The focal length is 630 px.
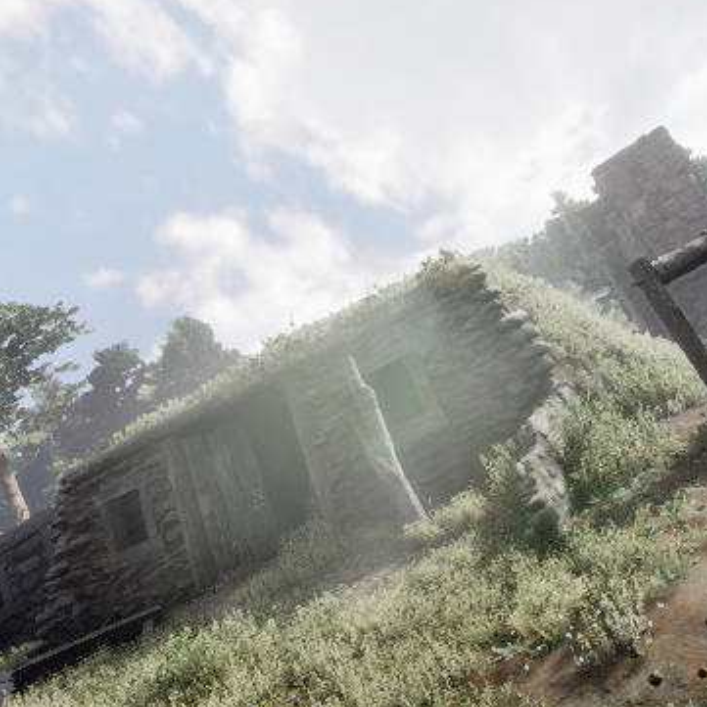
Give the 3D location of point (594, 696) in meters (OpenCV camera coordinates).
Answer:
(1.21, 1.68, 3.15)

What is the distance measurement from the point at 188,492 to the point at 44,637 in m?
3.50

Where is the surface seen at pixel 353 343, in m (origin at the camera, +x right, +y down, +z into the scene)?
(0.06, -0.18, 9.57)

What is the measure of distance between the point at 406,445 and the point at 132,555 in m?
5.36

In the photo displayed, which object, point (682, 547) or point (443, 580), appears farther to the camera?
point (443, 580)

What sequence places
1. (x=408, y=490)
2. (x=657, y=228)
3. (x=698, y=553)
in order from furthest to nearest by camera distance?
1. (x=657, y=228)
2. (x=408, y=490)
3. (x=698, y=553)

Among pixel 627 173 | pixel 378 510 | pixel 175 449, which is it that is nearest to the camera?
pixel 378 510

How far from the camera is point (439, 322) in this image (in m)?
8.75

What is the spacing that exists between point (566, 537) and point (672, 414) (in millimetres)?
3654

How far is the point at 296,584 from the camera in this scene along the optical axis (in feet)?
26.4

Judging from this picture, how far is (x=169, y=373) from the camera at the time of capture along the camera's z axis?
49.8 m

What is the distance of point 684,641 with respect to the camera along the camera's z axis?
3162mm

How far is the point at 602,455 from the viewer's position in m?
6.01

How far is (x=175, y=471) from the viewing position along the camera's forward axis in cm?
1119

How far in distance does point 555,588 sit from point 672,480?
1846mm

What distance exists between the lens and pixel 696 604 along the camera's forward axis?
340cm

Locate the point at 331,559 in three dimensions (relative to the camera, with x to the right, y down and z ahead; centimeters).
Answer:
(-19, 244, 799)

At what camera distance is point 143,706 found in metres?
5.73

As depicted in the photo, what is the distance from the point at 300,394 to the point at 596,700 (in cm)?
712

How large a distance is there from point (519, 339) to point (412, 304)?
5.61 feet

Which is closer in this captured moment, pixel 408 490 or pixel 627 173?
pixel 408 490

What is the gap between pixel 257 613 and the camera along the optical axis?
709 centimetres

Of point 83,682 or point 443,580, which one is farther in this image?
point 83,682
